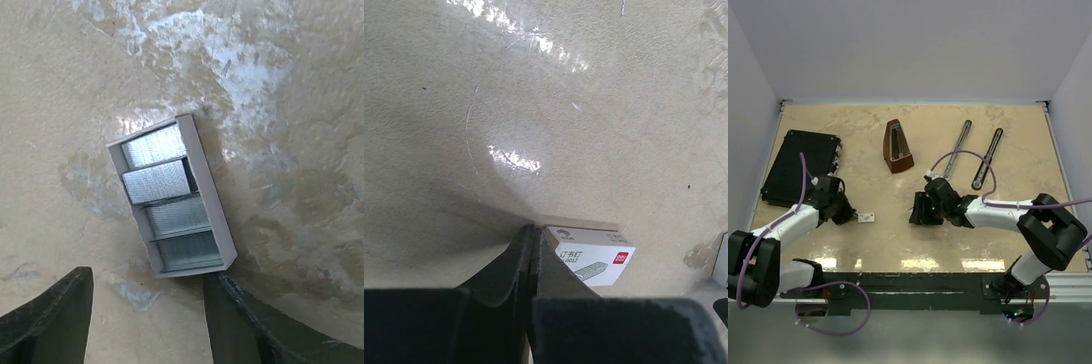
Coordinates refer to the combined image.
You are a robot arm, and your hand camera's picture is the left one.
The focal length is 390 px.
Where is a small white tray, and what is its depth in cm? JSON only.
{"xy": [207, 173], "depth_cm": 13.4}
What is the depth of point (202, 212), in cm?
13.0
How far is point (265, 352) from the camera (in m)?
0.071
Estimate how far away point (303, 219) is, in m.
0.127
